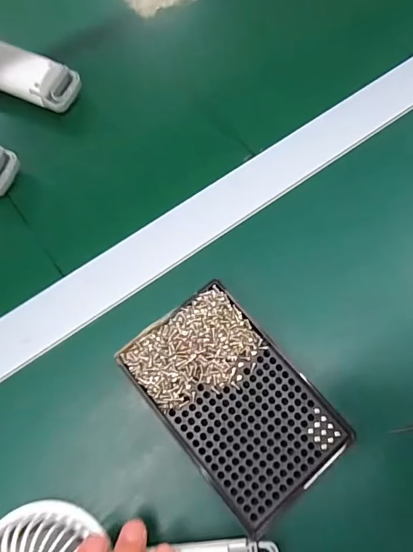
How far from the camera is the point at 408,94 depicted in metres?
0.36

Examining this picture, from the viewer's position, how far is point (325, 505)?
323 millimetres

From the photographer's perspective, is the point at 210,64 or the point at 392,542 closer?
the point at 392,542

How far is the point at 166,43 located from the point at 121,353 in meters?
0.64

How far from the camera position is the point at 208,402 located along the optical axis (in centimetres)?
26.9

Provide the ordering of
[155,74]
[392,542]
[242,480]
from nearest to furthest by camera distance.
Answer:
[242,480] < [392,542] < [155,74]

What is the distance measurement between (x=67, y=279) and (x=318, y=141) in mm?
238

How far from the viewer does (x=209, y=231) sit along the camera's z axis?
32.7 centimetres

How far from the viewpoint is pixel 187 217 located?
32.8 centimetres

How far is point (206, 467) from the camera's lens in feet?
0.84

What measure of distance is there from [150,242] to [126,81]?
1.695ft

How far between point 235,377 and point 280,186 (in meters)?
0.16

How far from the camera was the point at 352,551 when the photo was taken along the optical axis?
0.31 m

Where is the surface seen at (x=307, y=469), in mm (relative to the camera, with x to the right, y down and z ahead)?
(63, 121, 256)

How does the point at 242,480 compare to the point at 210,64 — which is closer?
the point at 242,480

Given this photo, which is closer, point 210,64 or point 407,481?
point 407,481

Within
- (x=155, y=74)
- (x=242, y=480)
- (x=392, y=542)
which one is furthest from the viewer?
(x=155, y=74)

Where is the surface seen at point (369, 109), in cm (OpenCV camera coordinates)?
(14.4, -14.6, 36.1)

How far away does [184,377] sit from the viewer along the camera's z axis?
271 millimetres

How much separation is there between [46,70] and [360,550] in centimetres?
45.6

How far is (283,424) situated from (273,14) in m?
0.71

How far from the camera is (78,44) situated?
670 mm

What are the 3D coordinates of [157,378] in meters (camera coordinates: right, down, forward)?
(-0.032, 0.067, 0.268)
